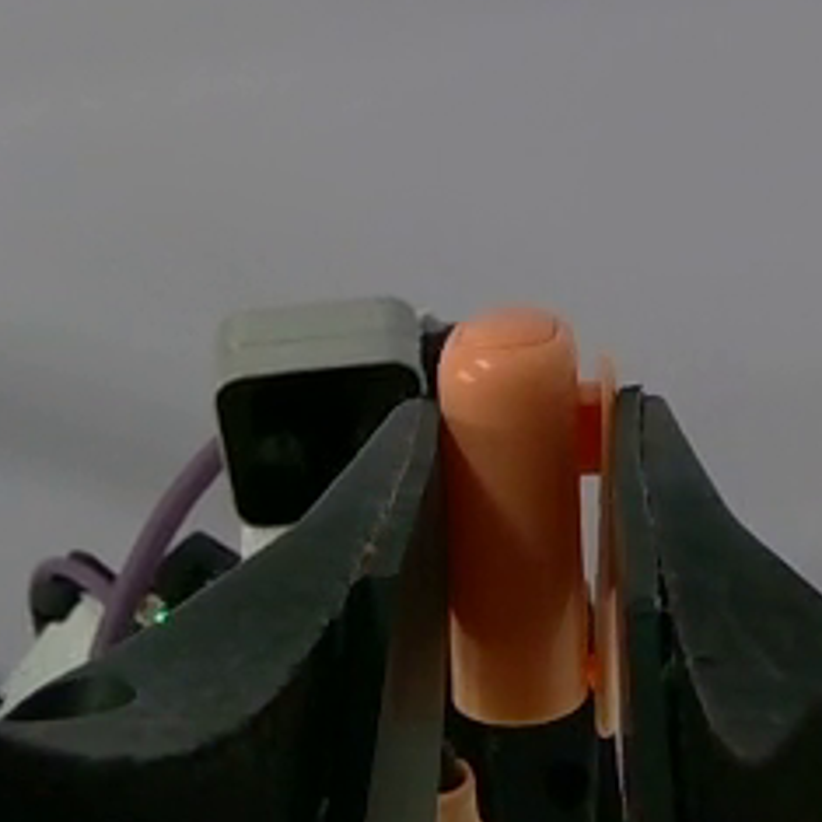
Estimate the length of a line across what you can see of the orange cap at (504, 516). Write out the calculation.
True span ≈ 1.0 cm
Opposite edges: (448, 519), (577, 513)
Span in pixels = √((577 − 448)² + (519 − 513)²) = 129 px
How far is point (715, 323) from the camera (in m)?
0.750
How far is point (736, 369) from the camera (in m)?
0.755
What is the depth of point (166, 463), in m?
0.757
